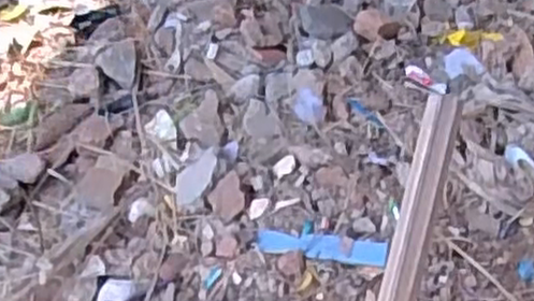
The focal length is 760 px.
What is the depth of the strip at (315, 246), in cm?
112.6
